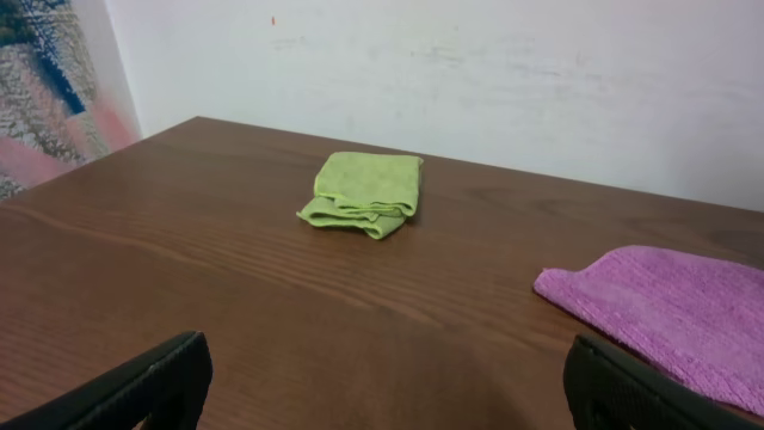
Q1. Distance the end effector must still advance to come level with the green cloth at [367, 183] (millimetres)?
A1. 351

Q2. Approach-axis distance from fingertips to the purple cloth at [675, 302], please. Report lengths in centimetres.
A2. 21.8

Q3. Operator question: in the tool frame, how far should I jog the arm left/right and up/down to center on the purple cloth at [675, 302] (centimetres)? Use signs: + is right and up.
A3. +27.3, -16.0

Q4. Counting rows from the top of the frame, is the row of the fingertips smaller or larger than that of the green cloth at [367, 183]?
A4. larger

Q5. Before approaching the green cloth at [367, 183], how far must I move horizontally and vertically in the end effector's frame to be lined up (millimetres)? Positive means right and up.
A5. -22, -93

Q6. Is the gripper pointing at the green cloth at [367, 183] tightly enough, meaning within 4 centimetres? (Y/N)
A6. N

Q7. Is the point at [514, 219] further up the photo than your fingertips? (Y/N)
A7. Y

